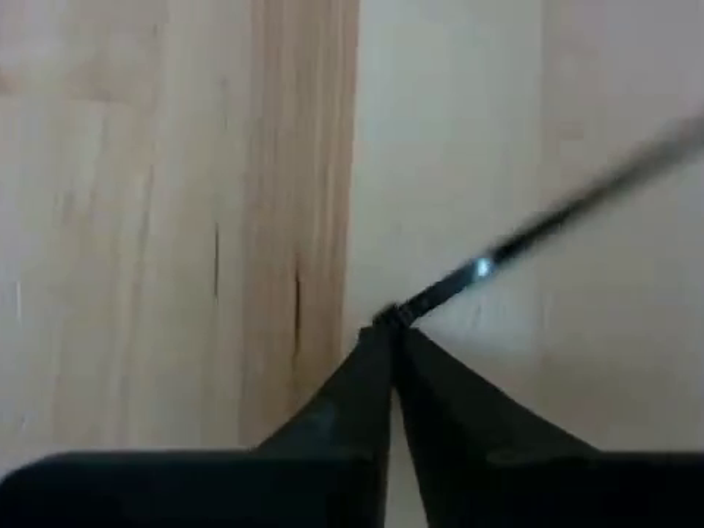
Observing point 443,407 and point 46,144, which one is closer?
point 443,407

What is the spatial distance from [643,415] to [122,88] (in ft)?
0.39

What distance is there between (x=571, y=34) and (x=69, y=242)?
0.11m

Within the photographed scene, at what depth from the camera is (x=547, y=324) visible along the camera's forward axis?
0.09 metres

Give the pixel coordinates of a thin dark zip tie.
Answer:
(569, 206)

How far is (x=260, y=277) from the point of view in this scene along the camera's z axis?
0.296 feet

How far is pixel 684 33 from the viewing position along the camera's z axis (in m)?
0.10

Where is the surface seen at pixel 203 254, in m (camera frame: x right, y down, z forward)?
(-0.029, -0.002, 0.091)

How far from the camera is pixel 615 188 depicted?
0.09 m

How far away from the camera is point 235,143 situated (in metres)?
0.09

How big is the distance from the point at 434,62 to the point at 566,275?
0.05 metres

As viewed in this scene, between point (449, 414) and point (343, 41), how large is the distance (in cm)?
7.1

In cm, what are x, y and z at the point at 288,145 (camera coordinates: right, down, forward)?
(-1.2, -2.2, 9.1)

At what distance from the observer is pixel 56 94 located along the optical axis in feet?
0.29

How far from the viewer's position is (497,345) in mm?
92

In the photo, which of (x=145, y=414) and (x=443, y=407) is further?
(x=145, y=414)

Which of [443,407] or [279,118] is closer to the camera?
[443,407]

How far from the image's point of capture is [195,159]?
0.09 metres
